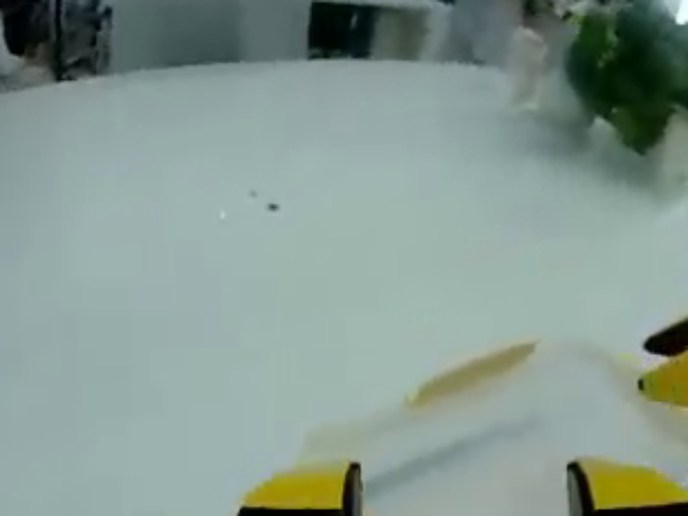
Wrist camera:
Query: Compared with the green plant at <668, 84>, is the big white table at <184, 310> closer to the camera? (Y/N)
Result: Y
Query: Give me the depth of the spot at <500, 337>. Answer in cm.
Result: 32.3 cm.
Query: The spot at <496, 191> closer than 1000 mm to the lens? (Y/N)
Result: Y
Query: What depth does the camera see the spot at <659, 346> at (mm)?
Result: 185 mm.
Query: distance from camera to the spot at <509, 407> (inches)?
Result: That's 10.7 in.
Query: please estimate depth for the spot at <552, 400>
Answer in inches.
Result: 10.8 in from the camera.
